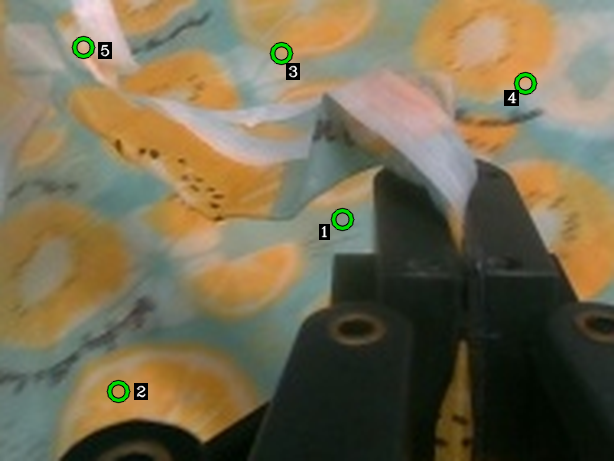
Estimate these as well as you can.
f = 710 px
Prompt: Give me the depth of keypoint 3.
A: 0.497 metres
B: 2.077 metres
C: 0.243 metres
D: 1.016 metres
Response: C

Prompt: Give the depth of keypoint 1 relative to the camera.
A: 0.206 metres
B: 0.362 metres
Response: A

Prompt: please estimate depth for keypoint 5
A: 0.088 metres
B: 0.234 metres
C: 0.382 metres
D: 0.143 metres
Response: B

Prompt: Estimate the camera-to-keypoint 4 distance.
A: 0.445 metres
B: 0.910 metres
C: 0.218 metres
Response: C

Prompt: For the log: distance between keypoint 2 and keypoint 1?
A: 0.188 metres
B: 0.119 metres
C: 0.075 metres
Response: C

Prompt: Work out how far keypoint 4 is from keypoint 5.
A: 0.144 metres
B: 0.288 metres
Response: A

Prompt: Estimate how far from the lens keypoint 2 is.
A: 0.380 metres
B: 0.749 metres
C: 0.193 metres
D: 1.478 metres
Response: C

